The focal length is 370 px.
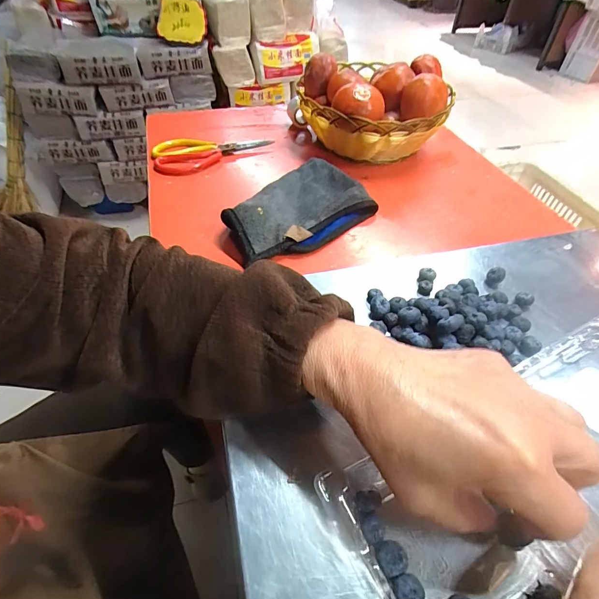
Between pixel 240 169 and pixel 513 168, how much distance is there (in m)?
0.88

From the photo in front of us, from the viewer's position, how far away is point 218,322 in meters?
0.23

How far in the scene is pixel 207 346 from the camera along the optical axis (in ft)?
0.75

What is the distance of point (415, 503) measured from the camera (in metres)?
0.18

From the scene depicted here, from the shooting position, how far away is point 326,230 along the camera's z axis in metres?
0.49

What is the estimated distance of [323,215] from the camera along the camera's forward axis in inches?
19.53

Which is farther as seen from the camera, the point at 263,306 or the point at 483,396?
the point at 263,306

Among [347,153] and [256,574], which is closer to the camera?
[256,574]

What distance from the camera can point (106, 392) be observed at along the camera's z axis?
52.4 cm

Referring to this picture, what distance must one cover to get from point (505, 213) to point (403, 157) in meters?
0.20

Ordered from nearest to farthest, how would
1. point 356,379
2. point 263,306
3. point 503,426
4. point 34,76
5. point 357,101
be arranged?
point 503,426 < point 356,379 < point 263,306 < point 357,101 < point 34,76

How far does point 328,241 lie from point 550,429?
0.35 m

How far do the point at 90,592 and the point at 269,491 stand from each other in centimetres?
32.5

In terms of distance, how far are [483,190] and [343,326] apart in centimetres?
48.3

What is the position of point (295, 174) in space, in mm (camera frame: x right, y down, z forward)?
(-7, -197, 582)

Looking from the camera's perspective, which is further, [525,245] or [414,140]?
[414,140]

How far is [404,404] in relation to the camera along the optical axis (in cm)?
18.1

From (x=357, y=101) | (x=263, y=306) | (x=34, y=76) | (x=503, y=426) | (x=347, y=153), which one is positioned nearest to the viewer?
(x=503, y=426)

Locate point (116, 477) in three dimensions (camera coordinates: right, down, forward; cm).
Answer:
(-24.5, 24.0, 49.0)

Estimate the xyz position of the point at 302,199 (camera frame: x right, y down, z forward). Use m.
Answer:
(0.004, -0.143, 0.527)

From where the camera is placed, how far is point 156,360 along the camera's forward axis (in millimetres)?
273

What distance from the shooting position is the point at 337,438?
0.26 meters

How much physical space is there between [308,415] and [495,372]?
13.2 centimetres
